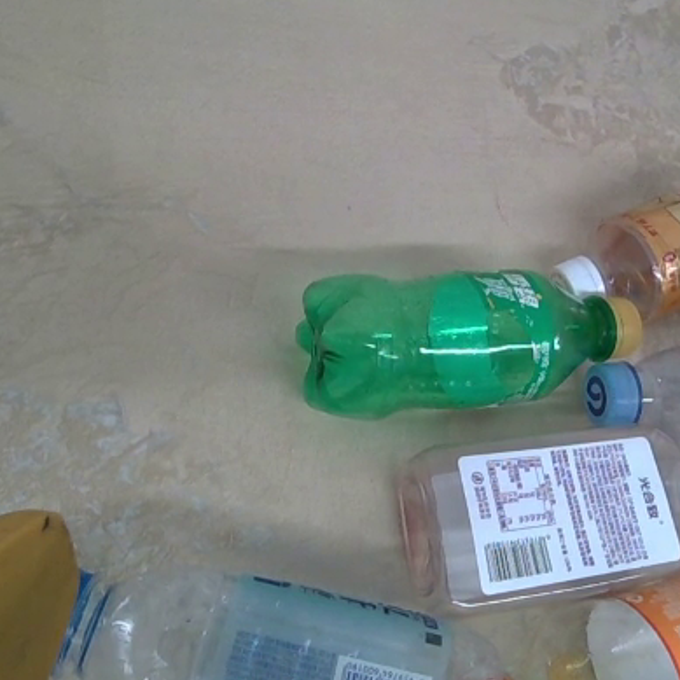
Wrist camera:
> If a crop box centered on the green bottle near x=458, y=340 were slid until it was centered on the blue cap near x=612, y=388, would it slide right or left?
Right
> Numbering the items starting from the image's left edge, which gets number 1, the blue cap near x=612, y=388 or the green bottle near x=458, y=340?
The green bottle
